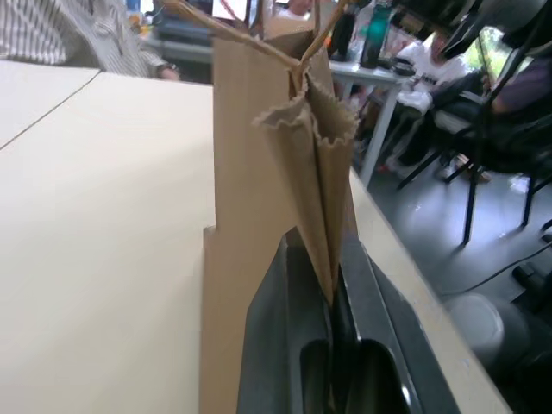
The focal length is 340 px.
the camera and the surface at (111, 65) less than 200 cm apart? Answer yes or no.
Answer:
Yes
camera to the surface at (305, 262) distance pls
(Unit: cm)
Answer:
About 6.8 cm
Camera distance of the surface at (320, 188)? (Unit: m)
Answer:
About 0.063 m
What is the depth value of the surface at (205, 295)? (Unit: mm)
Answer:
About 219 mm
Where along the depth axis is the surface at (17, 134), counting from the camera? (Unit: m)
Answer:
About 0.356 m
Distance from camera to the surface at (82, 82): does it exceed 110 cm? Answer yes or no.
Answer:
No
